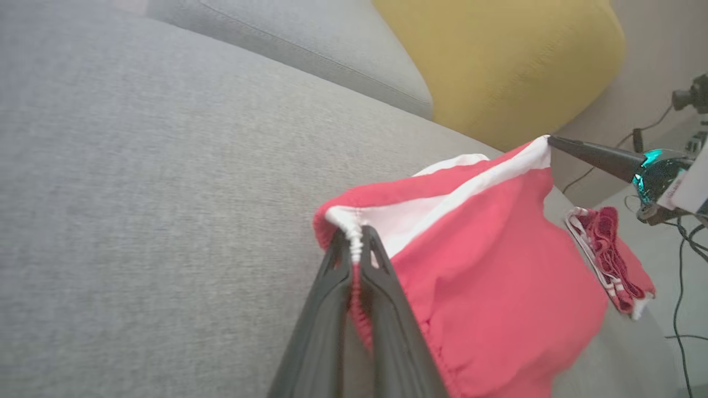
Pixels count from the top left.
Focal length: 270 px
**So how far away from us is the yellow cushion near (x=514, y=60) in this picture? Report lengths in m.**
0.546 m

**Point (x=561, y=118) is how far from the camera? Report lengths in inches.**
26.1 in

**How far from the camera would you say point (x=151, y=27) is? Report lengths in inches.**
8.2 in

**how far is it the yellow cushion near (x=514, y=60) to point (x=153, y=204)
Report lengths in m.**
0.674 m

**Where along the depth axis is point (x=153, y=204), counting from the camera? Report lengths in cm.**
12.3 cm

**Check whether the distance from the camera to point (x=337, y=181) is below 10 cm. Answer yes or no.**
no

